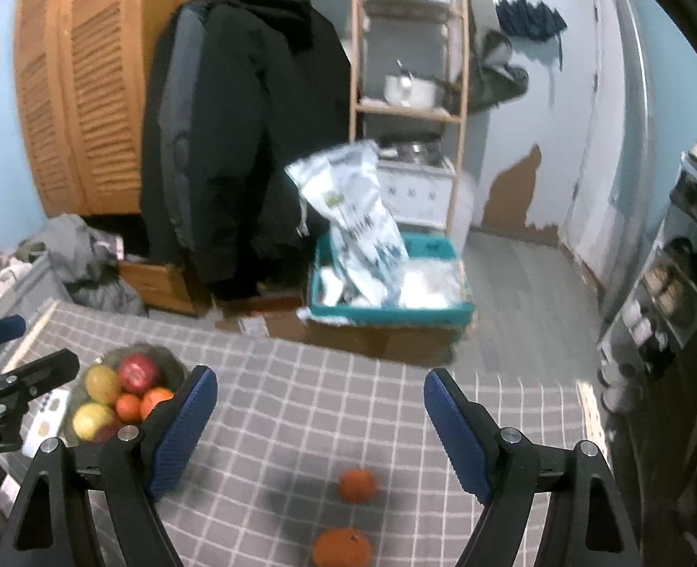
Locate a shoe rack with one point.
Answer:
(670, 293)

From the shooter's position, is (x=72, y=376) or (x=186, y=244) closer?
(x=72, y=376)

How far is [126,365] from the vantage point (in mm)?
358

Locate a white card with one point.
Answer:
[44,416]

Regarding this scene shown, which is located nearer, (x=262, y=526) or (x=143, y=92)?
(x=262, y=526)

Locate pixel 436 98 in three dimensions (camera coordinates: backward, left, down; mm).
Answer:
(-728, -260, -522)

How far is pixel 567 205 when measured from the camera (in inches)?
57.99

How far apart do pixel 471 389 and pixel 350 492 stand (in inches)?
9.45

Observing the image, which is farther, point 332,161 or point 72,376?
point 332,161

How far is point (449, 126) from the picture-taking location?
914mm

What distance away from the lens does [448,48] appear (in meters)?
0.757

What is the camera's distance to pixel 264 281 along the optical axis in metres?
1.019

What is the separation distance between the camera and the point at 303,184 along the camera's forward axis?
22.25 inches

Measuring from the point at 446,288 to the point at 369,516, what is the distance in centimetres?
48.0

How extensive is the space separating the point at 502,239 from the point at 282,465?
171.3 centimetres

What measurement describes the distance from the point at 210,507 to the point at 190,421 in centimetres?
31.0

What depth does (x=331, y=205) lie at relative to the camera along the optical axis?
0.590 metres

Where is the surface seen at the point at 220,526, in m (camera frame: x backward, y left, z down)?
(-0.249, 0.142, 0.284)

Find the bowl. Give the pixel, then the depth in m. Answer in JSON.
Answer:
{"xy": [170, 363], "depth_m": 0.405}

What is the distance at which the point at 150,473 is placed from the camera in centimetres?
5.3
